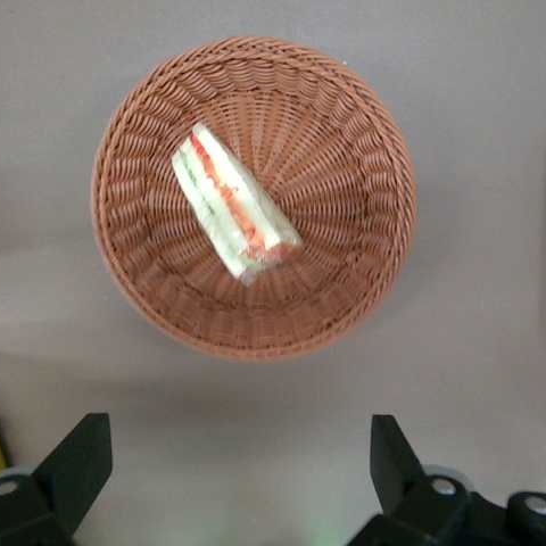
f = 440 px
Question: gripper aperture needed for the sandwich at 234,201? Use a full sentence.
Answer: In reality, the sandwich at 234,201 is 5.8 centimeters wide.

